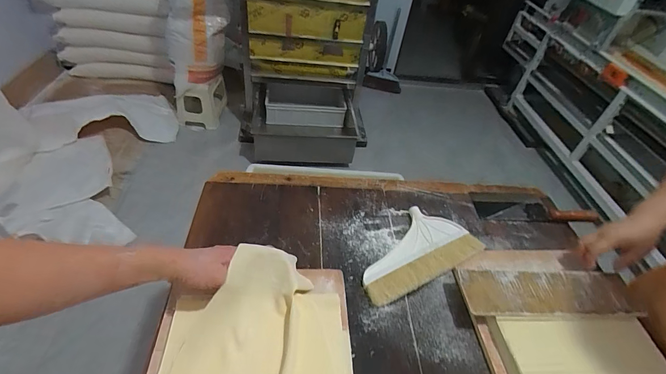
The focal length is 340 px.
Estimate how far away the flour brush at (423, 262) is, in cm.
70.0
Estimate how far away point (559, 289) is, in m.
0.62
